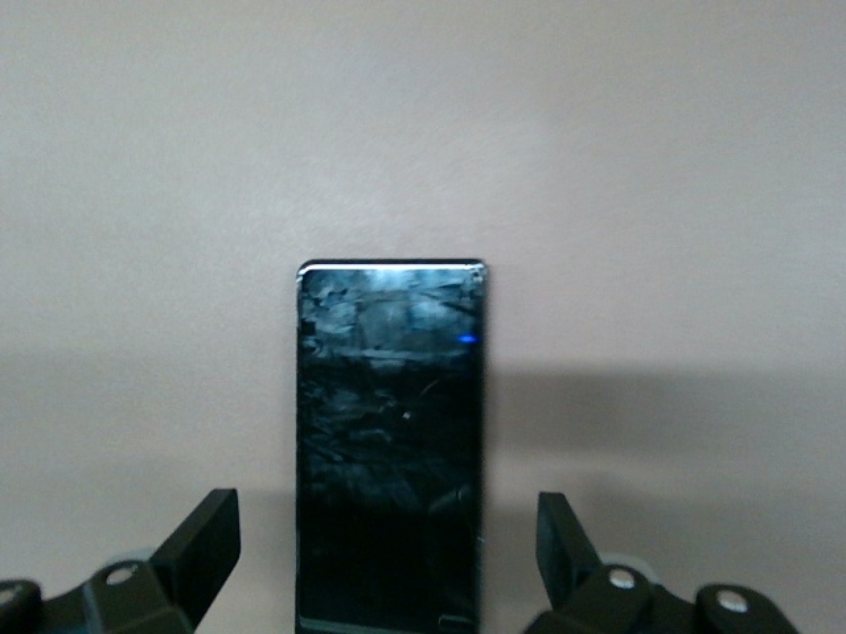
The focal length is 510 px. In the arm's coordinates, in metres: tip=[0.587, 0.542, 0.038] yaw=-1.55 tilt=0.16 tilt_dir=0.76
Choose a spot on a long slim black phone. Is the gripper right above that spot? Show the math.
Long slim black phone: pixel (390, 437)
Spot straight below the gripper: (407, 473)
Offset right in the picture ≈ -0.007 m
Offset up in the picture ≈ 0.014 m
Picture right, in the arm's axes = (cos(yaw), sin(yaw)) = (cos(-1.55), sin(-1.55)) = (0.021, -1.000)
Picture up, in the arm's axes = (-sin(yaw), cos(yaw)) = (1.000, 0.021)
Move = offset right × picture right + offset up × picture up = -0.007 × (0.021, -1.000) + 0.014 × (1.000, 0.021) = (0.014, 0.007) m
Goal = tip + move = (0.587, 0.542) + (0.014, 0.007) = (0.601, 0.549) m
Distance to move = √(0.014² + 0.007²) = 0.016 m
Lined up (within 0.02 m)? 0.016 < 0.02, so yes
